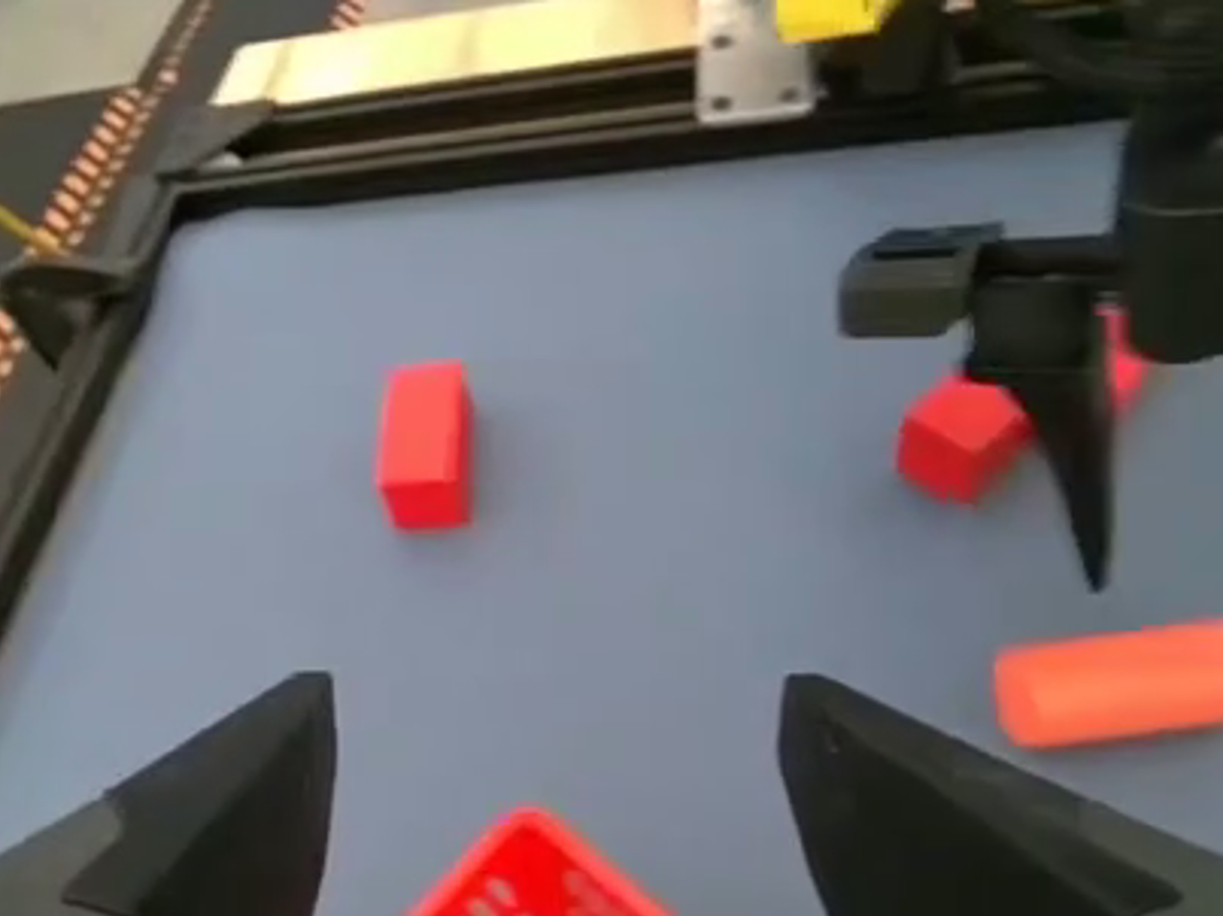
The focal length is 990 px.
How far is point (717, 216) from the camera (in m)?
0.440
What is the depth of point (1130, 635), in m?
0.276
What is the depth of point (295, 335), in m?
0.462
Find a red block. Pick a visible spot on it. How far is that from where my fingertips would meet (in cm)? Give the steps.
Where the fingertips would meet: pixel (559, 727), depth ≈ 11.0 cm
Red block: pixel (423, 410), depth ≈ 37.6 cm
Forward = object depth − fingertip depth = 37.6 − 11.0 = 26.6 cm
Right of the fingertips ≈ -2.7 cm
Down from the fingertips ≈ -7.5 cm
Straight-line distance = √(forward² + right² + down²) = √(26.6² + (-2.7)² + (-7.5)²) = 27.8 cm
